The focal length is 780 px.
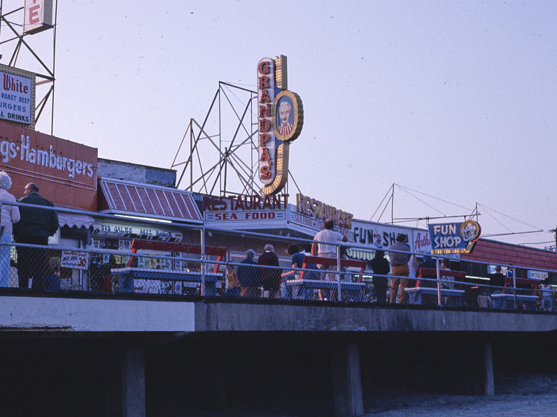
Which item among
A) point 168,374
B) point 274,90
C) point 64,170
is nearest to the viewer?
point 168,374

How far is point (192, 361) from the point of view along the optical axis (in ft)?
58.4

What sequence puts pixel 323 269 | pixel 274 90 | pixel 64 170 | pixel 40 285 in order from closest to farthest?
pixel 40 285 < pixel 323 269 < pixel 64 170 < pixel 274 90

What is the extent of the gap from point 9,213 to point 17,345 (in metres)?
3.49

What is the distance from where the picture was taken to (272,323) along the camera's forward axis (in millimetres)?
12609

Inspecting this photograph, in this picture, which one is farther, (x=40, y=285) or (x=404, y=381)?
(x=404, y=381)

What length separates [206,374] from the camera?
17264mm

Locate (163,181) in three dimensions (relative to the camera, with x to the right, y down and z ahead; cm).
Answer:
(-428, -99, 2887)

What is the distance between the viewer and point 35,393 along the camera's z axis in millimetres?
15655

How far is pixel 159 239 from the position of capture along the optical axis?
24.3 metres

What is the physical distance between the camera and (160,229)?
82.9 ft

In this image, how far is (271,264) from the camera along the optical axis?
13.4 m

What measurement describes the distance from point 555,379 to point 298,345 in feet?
29.0

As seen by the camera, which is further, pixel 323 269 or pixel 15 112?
pixel 15 112

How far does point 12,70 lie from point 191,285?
51.1ft

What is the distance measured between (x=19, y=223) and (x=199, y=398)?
8.43m

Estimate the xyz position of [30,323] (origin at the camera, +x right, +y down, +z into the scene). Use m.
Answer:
(-3.05, 1.42, 9.54)

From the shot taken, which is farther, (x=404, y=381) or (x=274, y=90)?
(x=274, y=90)

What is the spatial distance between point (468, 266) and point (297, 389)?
24.1 meters

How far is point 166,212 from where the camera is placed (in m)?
25.3

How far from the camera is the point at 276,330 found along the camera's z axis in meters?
12.6

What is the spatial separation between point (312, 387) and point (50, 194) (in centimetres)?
915

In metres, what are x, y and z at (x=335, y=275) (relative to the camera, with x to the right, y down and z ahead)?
(1.05, 1.23, 14.29)
